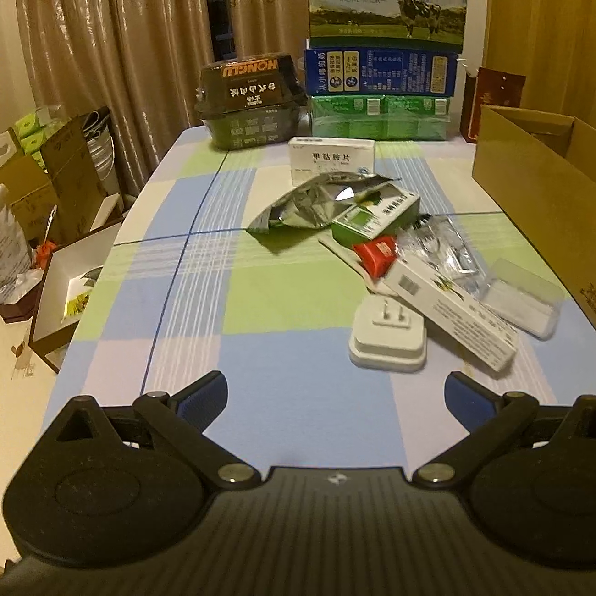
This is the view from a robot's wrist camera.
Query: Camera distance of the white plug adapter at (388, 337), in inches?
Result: Roughly 10.7 inches from the viewpoint.
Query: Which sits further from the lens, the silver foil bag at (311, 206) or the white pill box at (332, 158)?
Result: The white pill box is the more distant one.
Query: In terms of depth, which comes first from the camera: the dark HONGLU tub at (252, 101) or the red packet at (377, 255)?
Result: Going with the red packet.
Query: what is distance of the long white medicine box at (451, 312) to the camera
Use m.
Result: It's 0.268 meters away.
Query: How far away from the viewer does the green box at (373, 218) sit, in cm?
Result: I'd estimate 37.7 centimeters.
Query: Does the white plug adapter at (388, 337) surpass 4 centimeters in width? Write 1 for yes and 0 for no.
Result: 1
